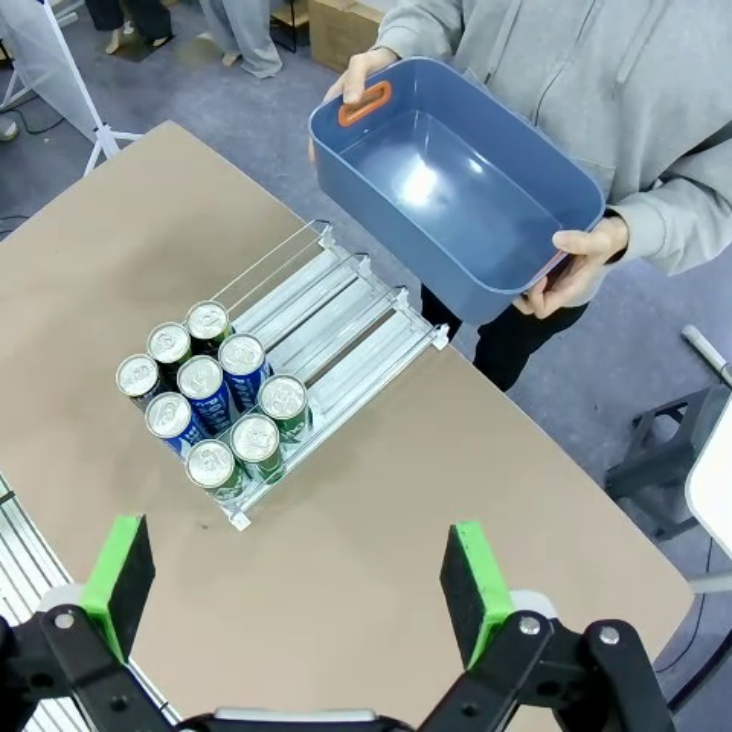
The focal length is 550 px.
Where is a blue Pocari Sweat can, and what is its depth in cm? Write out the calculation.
Position in the image: (200, 374)
Endpoints: (192, 405), (223, 383)
Size in pixels = √((223 − 192)² + (405 − 383)²) = 38 px
Real size ≈ 4.2 cm
Distance = focal length × real size ÷ size in pixels = 550 × 4.2 ÷ 38 = 60.8 cm
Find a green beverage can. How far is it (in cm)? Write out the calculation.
Position in the image: (284, 403)
Endpoints: (264, 413), (309, 404)
Size in pixels = √((309 − 264)² + (413 − 404)²) = 46 px
Real size ≈ 4.8 cm
Distance = focal length × real size ÷ size in pixels = 550 × 4.8 ÷ 46 = 57.4 cm
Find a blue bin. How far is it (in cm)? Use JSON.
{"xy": [458, 183], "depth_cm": 59.0}
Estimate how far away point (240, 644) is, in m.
0.62
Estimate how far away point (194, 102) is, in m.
2.14
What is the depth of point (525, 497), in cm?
65.6
